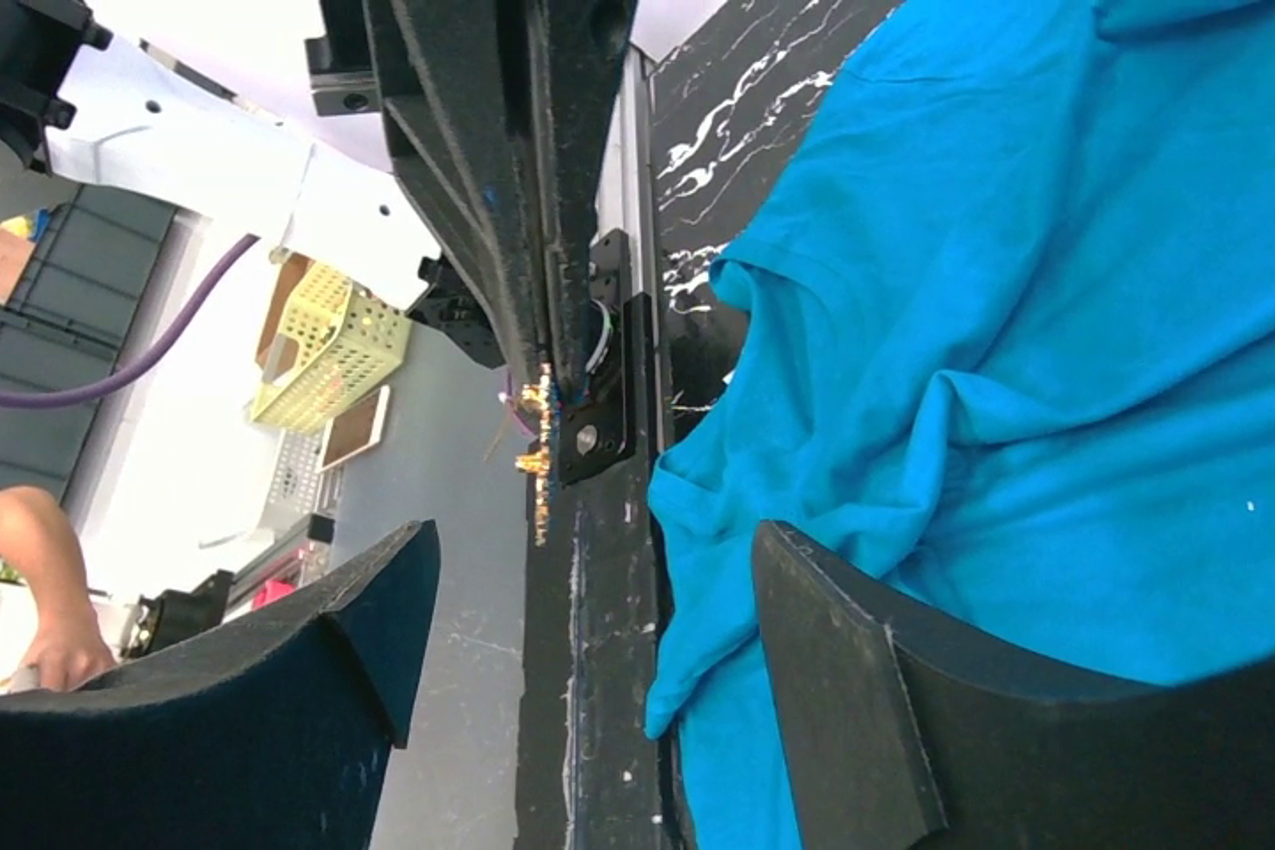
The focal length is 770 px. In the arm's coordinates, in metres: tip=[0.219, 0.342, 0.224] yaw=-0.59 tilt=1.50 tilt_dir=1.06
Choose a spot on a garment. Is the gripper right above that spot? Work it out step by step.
Garment: pixel (1033, 408)
Going straight down, the gripper lands at: (1018, 701)
Offset right in the picture ≈ 0.047 m
Offset up in the picture ≈ 0.087 m
Picture right, in the arm's axes = (cos(yaw), sin(yaw)) = (cos(-0.59), sin(-0.59)) = (0.831, -0.556)
Picture up, in the arm's axes = (-sin(yaw), cos(yaw)) = (0.556, 0.831)
Move = offset right × picture right + offset up × picture up = 0.047 × (0.831, -0.556) + 0.087 × (0.556, 0.831) = (0.087, 0.046) m
Target = tip + move = (0.219, 0.342) + (0.087, 0.046) = (0.306, 0.388) m
Distance to move = √(0.087² + 0.046²) = 0.098 m
Lined up (within 0.02 m)? 0.098 ≥ 0.02, so no
